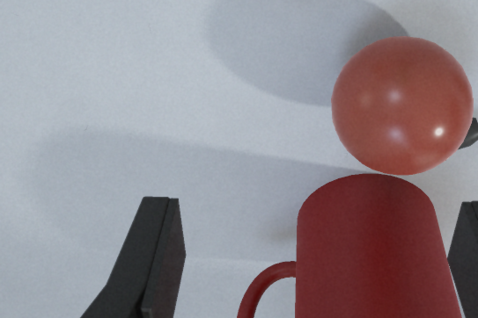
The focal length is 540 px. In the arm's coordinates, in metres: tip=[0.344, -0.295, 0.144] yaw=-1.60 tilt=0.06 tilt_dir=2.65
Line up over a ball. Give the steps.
Ball: pixel (402, 105)
Where the gripper would land: (314, 20)
Offset right in the image: about 0.036 m
Offset up in the image: about -0.009 m
Image right, in the arm's axes = (cos(yaw), sin(yaw)) = (cos(-1.60), sin(-1.60)) = (-0.029, -1.000)
Image up, in the arm's axes = (-sin(yaw), cos(yaw)) = (1.000, -0.029)
Move = offset right * image right + offset up * image up = 0.036 * (-0.029, -1.000) + (-0.009) * (1.000, -0.029) = (-0.010, -0.036) m
Goal = tip + move = (0.344, -0.295) + (-0.010, -0.036) = (0.334, -0.331) m
Distance to move = sqrt((-0.010)^2 + (-0.036)^2) = 0.037 m
Already lined up (within 0.02 m)? 0.037 >= 0.02, so no
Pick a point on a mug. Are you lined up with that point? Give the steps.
Mug: pixel (365, 269)
Where the gripper would land: (314, 20)
Offset right in the image: about 0.030 m
Offset up in the image: about -0.098 m
Image right, in the arm's axes = (cos(yaw), sin(yaw)) = (cos(-1.60), sin(-1.60)) = (-0.029, -1.000)
Image up, in the arm's axes = (-sin(yaw), cos(yaw)) = (1.000, -0.029)
Move = offset right * image right + offset up * image up = 0.030 * (-0.029, -1.000) + (-0.098) * (1.000, -0.029) = (-0.099, -0.027) m
Goal = tip + move = (0.344, -0.295) + (-0.099, -0.027) = (0.245, -0.322) m
Distance to move = sqrt((-0.099)^2 + (-0.027)^2) = 0.103 m
Lined up (within 0.02 m)? 0.103 >= 0.02, so no
